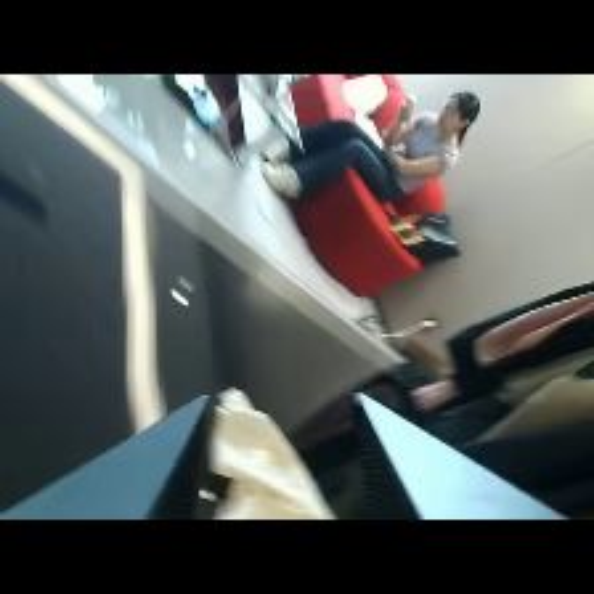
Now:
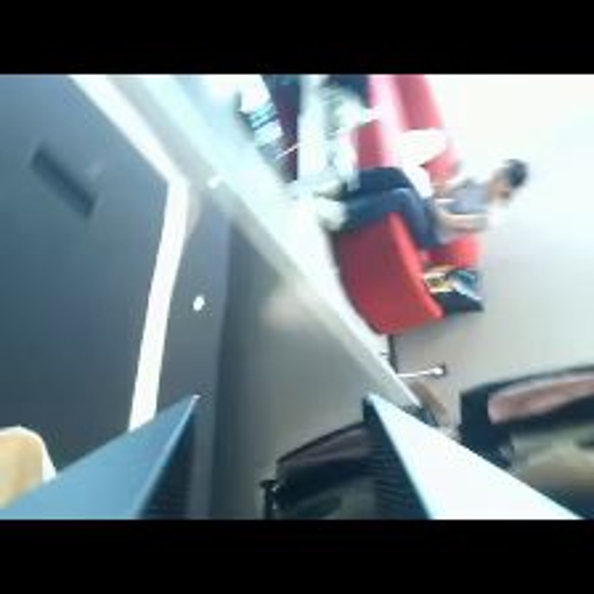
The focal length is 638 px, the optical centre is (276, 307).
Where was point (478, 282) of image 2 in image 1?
[450, 226]
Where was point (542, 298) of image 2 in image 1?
[517, 229]
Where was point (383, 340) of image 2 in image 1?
[367, 303]
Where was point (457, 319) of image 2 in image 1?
[436, 268]
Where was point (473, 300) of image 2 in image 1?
[448, 246]
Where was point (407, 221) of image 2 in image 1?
[365, 175]
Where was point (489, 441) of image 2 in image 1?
[485, 387]
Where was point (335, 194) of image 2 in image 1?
[285, 157]
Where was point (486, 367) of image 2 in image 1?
[473, 310]
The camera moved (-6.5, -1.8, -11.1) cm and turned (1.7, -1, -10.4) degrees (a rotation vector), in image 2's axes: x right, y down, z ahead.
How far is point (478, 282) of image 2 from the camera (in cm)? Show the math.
Match in image 1: (450, 226)
Lens distortion: small
Without the rotation = (450, 226) rotated by (-1.7, 1, 10.4) degrees = (472, 278)
Parallax in x = 472 − 478 = -6 px, too small to triangulate
Depth by eye ≈ 309.5 cm
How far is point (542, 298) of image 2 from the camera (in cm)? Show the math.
Match in image 1: (517, 229)
Lens distortion: small
Without the rotation = (517, 229) rotated by (-1.7, 1, 10.4) degrees = (538, 294)
Parallax in x = 538 − 542 = -4 px, too small to triangulate
Depth by eye ≈ 290.0 cm
